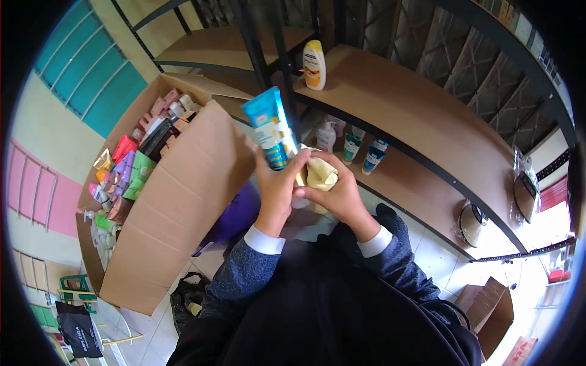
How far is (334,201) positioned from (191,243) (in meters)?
0.286

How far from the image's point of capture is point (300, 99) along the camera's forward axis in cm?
66.0

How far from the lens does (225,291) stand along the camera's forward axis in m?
0.277

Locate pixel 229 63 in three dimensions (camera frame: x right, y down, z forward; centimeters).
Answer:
(-35.4, -69.2, 81.2)

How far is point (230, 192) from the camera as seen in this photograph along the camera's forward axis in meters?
0.354

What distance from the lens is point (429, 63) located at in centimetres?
58.6

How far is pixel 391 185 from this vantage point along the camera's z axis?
2.635 ft

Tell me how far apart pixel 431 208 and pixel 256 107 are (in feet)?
2.917

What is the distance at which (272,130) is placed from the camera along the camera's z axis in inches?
10.52

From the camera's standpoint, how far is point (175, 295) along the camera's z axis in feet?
2.411

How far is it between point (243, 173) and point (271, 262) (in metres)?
0.176

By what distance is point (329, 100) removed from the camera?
52.5 cm

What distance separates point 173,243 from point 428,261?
1022 mm

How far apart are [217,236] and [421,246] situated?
884mm

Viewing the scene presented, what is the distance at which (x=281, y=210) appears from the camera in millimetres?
285

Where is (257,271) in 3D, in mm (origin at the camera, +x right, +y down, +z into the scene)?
(-62, 138, 292)

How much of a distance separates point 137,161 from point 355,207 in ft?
1.423

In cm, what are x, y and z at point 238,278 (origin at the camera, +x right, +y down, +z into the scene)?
(-9.4, 14.9, 28.0)
